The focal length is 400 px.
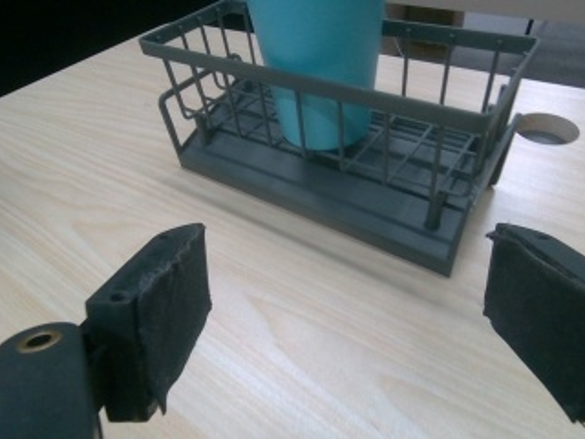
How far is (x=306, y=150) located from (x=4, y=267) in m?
0.221

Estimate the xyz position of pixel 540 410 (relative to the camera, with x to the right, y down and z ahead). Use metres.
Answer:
(0.115, 0.089, 0.178)

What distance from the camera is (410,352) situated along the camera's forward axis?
20.5 centimetres

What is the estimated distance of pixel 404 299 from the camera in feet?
0.745

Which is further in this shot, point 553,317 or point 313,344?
point 313,344

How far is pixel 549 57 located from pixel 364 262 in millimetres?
2243

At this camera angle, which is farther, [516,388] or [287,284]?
[287,284]

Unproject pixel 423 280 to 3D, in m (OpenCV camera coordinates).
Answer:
(0.078, 0.037, 0.234)

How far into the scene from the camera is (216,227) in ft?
0.933

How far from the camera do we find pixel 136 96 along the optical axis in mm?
441

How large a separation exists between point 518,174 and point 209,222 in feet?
0.762

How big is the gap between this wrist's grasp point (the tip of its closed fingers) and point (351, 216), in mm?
147

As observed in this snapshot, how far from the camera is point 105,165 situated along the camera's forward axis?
35.3cm

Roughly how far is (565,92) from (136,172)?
0.402 meters

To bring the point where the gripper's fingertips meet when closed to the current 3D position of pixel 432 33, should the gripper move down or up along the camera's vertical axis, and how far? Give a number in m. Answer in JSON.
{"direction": "up", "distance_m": 0.121}

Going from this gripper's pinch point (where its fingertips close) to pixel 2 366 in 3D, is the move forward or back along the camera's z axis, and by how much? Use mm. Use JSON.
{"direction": "back", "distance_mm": 55}

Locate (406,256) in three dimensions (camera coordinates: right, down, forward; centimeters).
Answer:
(7.1, 2.3, 24.4)

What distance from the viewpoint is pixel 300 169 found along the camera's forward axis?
0.285 meters

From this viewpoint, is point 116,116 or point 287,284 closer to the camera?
point 287,284

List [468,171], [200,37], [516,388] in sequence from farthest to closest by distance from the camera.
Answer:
1. [200,37]
2. [468,171]
3. [516,388]

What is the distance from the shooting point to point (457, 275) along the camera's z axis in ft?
0.767

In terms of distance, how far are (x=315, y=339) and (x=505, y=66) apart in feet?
7.034

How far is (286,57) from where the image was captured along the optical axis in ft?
0.692

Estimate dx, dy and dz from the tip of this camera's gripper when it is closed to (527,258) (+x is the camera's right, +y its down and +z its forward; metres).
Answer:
(0.035, 0.002, -0.031)

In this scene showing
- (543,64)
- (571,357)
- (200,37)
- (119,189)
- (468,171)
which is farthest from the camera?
(543,64)

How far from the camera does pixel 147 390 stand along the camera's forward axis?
0.071m

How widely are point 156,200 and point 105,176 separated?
6.4 centimetres
